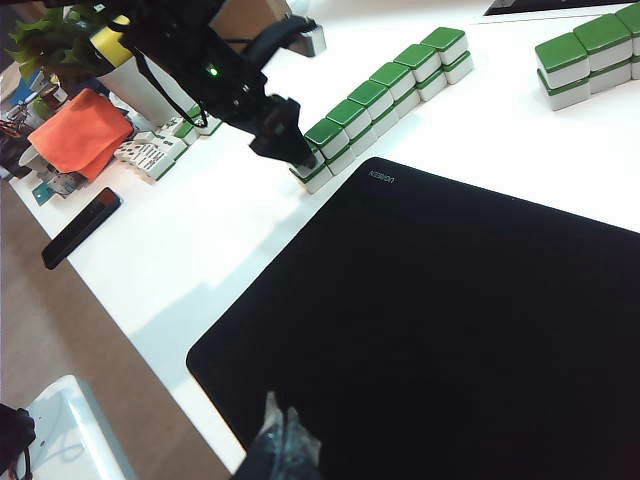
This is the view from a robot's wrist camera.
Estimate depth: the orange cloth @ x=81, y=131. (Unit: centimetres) 85 centimetres
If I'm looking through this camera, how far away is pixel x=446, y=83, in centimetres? 52 centimetres
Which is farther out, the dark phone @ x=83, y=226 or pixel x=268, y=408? The dark phone @ x=83, y=226
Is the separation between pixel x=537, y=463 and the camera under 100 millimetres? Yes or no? No
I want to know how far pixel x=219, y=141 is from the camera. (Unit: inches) 28 inches
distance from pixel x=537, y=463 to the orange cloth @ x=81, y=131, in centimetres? 89 centimetres
